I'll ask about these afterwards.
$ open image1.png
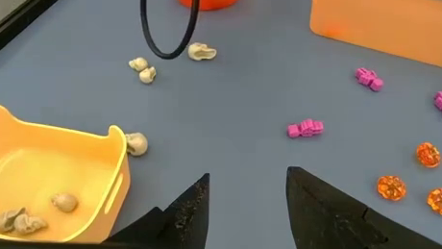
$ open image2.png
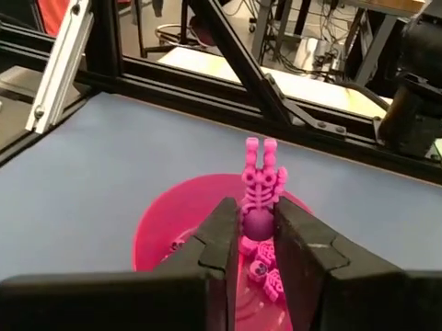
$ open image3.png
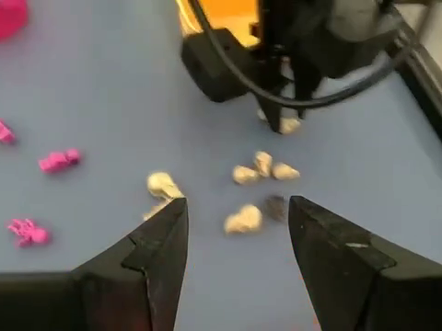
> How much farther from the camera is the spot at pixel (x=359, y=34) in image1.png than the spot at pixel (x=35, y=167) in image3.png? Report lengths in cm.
13.8
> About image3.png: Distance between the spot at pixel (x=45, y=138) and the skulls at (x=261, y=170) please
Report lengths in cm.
21.3
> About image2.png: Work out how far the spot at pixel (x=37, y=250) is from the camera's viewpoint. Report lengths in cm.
20.5
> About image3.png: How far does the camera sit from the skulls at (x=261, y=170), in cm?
29.4
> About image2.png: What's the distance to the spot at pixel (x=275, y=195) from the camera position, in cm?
10.1
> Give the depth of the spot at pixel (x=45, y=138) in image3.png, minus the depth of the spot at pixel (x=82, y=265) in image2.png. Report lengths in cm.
8.3
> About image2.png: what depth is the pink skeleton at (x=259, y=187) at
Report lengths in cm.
9.9
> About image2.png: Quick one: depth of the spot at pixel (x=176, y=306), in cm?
3.5
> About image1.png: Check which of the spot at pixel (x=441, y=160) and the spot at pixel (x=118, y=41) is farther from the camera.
spot at pixel (x=118, y=41)
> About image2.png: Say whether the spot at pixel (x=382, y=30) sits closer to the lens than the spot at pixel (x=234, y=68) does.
No
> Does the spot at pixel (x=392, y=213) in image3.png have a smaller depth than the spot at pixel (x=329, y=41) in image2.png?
Yes
